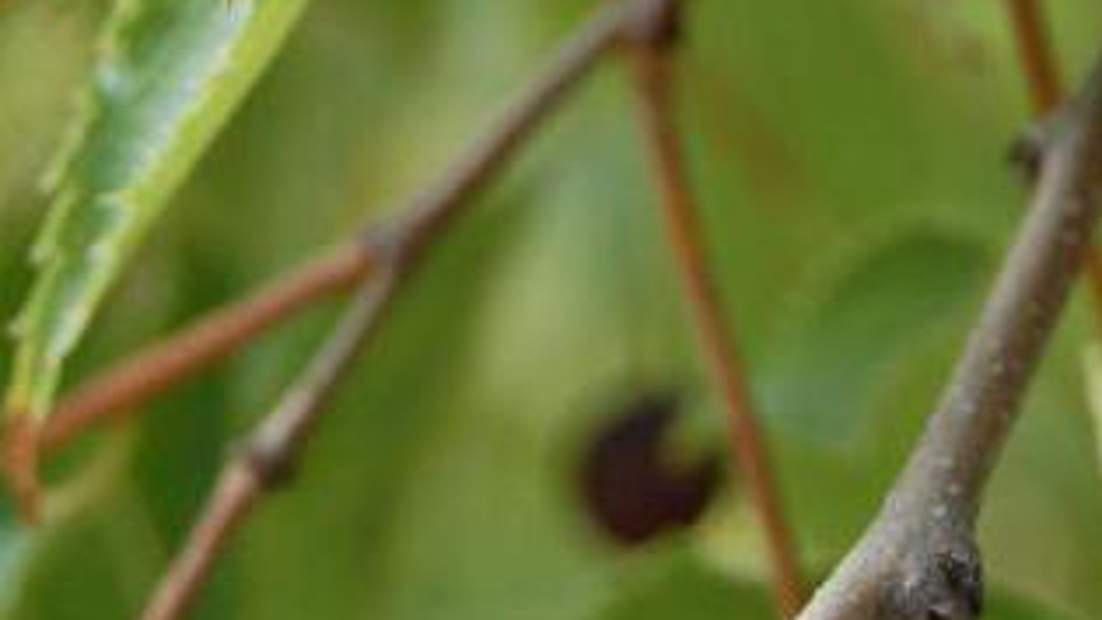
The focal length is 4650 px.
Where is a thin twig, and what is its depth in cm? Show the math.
Pixel: (708, 302)
Edge pixels: (638, 36), (792, 618)
Apparent size = sqrt((792 - 638)^2 + (618 - 36)^2) = 602 px
Physical size: about 2.8 cm
Distance = focal length * physical size / apparent size = 4650 * 2.8 / 602 = 21.6 cm
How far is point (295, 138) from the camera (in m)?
0.289
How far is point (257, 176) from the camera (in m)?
0.283
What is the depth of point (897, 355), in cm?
23.7
